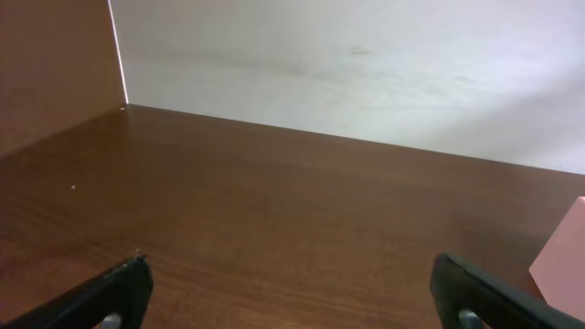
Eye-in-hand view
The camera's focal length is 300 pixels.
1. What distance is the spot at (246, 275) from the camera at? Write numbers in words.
Thirty centimetres.
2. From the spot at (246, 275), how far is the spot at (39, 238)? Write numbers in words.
Twenty-three centimetres.
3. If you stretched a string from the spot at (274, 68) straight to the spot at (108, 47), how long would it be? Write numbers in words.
Thirty-six centimetres.
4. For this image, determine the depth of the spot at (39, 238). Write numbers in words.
Thirty-two centimetres.
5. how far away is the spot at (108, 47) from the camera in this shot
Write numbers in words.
Sixty-two centimetres.
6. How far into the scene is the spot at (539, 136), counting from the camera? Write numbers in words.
Fifty-four centimetres.
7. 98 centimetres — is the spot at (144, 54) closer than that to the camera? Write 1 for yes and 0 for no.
1
